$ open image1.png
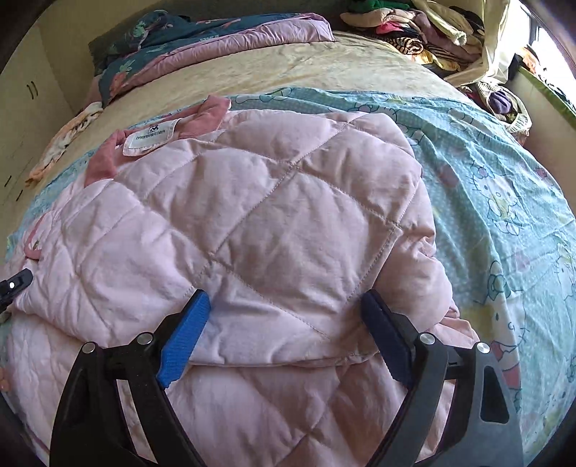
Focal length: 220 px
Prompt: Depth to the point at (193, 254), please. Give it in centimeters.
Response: 11.1 centimetres

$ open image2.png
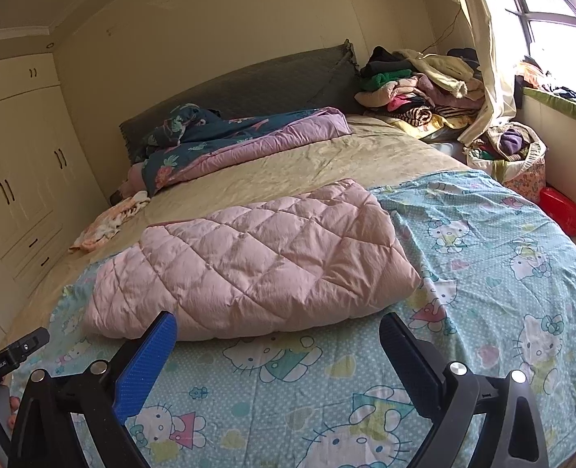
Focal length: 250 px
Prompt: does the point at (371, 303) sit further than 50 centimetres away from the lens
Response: no

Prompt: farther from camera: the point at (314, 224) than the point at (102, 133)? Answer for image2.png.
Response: no

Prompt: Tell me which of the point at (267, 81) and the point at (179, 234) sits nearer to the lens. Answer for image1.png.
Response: the point at (179, 234)

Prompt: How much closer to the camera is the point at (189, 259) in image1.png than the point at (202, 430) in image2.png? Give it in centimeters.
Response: 10.6 centimetres

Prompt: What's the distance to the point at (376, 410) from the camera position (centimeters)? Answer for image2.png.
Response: 20.1 centimetres

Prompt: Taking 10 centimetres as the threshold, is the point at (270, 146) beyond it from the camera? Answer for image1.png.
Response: yes

